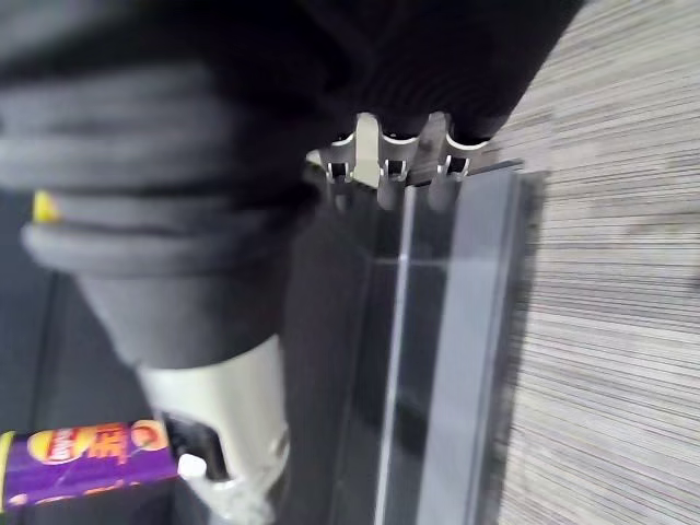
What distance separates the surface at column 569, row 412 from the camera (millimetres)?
553 millimetres.

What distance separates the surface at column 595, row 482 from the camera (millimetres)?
514 millimetres.

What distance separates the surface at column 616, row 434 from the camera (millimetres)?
504 millimetres.

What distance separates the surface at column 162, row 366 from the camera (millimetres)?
83 millimetres.

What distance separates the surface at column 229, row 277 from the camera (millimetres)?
71 millimetres.

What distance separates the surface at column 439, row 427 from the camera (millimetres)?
588 millimetres.

